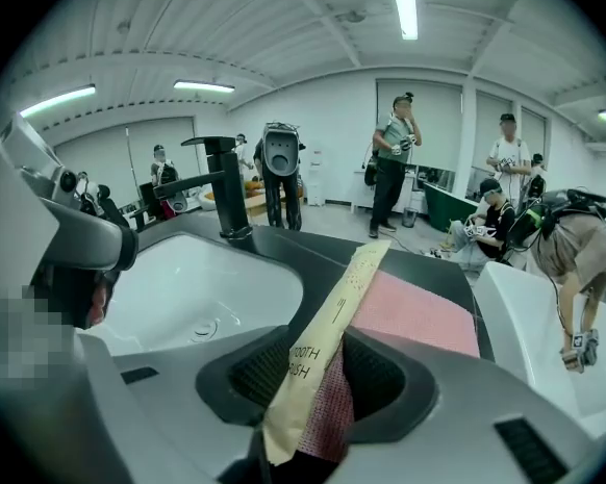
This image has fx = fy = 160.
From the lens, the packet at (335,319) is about 0.11 m away.
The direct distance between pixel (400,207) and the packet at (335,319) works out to 2.91 m.
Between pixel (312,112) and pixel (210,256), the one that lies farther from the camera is pixel (312,112).
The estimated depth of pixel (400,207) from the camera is 2.42 m.
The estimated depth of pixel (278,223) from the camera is 1.87 m.
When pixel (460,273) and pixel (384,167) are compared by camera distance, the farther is pixel (384,167).
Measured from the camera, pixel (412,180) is 2.13 m away.
